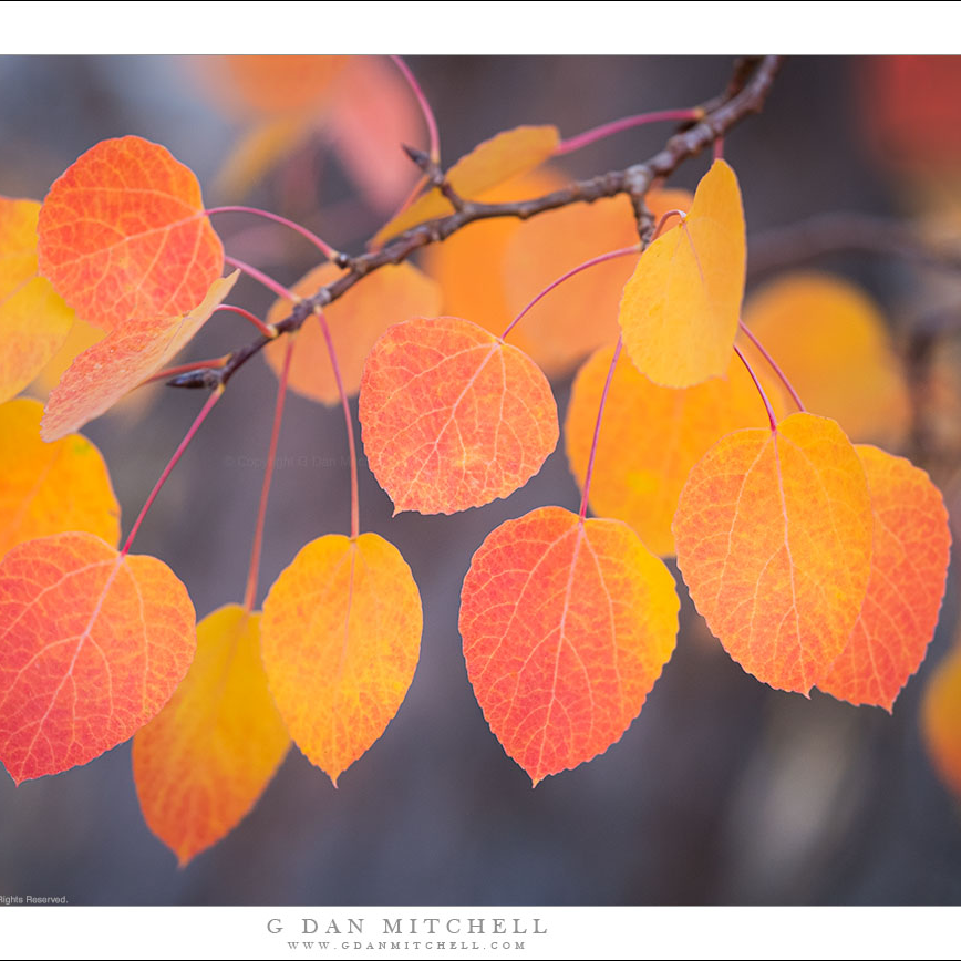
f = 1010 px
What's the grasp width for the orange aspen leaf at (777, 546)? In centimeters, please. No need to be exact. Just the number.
3

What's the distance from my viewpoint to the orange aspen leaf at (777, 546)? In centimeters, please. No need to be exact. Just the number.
18

